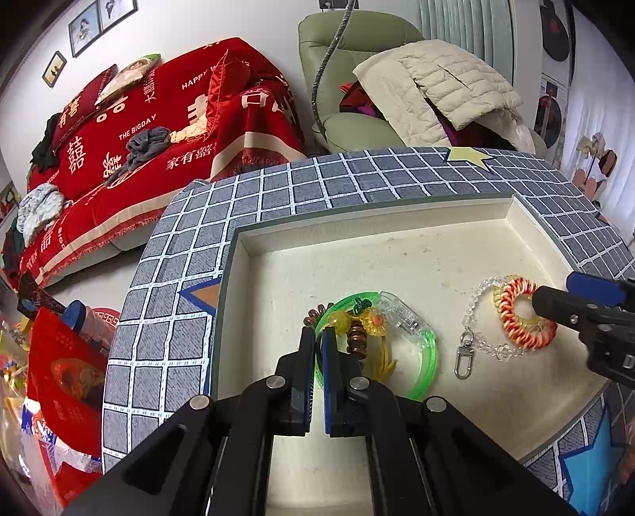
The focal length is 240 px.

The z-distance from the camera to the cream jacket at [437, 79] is 430 millimetres.
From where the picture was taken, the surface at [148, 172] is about 767 millimetres away.
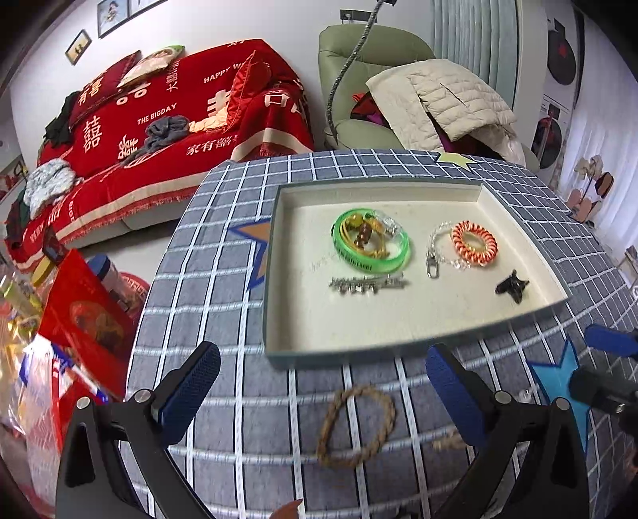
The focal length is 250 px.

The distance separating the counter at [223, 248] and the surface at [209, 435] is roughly 193 millimetres.
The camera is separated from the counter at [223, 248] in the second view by 260 millimetres.
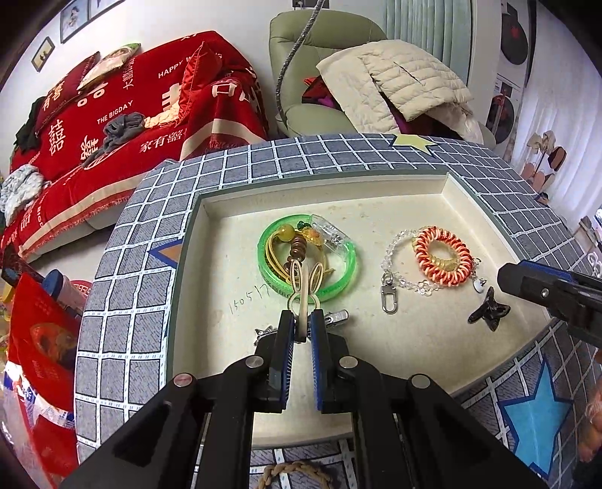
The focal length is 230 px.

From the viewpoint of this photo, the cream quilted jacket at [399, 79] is 464 millimetres away.
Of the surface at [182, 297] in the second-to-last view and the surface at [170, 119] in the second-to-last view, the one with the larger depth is the surface at [170, 119] in the second-to-last view.
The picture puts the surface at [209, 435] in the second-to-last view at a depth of 133 millimetres.
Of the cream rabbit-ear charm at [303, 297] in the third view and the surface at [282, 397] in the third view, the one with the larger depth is the cream rabbit-ear charm at [303, 297] in the third view.
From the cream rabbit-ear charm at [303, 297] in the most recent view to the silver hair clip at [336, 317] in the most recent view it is 28 millimetres.
